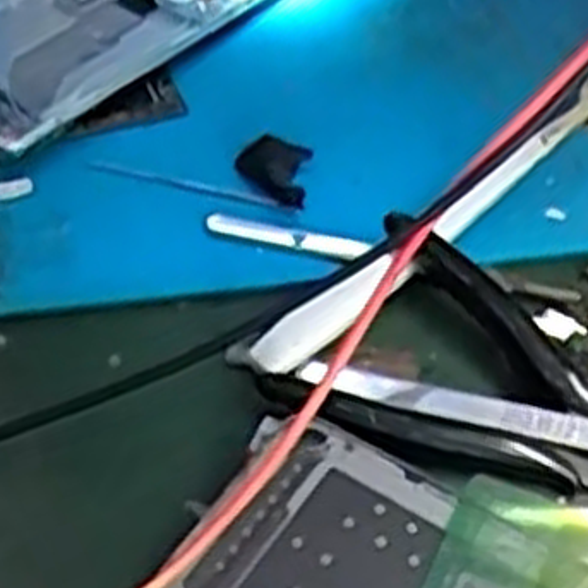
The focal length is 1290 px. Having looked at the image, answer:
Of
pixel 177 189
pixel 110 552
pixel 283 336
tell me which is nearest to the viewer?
pixel 110 552

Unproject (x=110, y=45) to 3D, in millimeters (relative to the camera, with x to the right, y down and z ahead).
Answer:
(-63, -85, 452)

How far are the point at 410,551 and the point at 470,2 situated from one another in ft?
0.800

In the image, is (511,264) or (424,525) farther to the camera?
(511,264)

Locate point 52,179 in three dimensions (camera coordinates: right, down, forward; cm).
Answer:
(-7.7, -3.6, 41.4)

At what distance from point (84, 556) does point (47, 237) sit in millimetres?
112

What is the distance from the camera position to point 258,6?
1.583 ft

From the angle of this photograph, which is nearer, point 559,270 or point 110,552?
point 110,552

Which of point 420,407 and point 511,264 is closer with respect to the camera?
point 420,407

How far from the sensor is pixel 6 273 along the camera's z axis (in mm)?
391

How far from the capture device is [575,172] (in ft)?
1.443

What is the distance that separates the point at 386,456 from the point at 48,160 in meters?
0.152

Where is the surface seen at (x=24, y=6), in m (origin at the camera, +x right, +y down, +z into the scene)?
(-0.094, -0.100, 0.460)

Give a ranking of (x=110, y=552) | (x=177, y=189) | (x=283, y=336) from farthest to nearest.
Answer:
(x=177, y=189) > (x=283, y=336) > (x=110, y=552)

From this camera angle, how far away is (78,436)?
34.3cm

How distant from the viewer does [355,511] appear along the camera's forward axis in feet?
1.098

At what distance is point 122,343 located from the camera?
0.383 meters

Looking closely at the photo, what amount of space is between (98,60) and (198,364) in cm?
14.5

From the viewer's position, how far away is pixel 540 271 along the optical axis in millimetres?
411

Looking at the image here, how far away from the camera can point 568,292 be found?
402 mm

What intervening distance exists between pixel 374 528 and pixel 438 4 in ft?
0.747

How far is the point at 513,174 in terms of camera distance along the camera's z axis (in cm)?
42.0

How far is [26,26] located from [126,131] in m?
0.055
